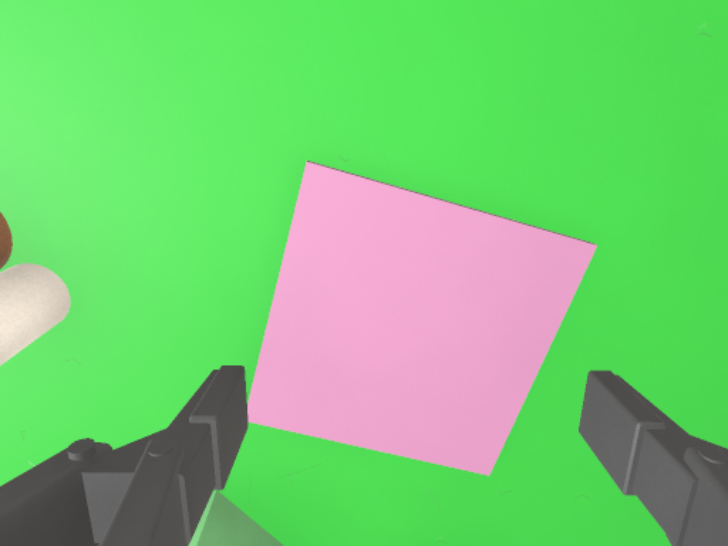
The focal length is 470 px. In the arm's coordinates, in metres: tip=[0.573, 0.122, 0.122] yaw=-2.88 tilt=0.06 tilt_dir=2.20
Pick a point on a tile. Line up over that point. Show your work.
Tile: pixel (408, 320)
Spot straight below the gripper: (406, 357)
Gap right in the image ≈ 0.000 m
Gap up in the image ≈ 0.012 m
Image right, in the arm's axes = (cos(yaw), sin(yaw)) = (cos(-2.88), sin(-2.88)) = (-0.966, -0.259)
Image up, in the arm's axes = (-sin(yaw), cos(yaw)) = (0.259, -0.966)
Move = gap right × image right + gap up × image up = 0.000 × (-0.966, -0.259) + 0.012 × (0.259, -0.966) = (0.003, -0.012) m
Goal = tip + move = (0.573, 0.122) + (0.003, -0.012) = (0.576, 0.110) m
Distance to move = √(0.003² + (-0.012)²) = 0.012 m
Lined up before the move (within 0.02 m)? 0.012 < 0.02, so yes
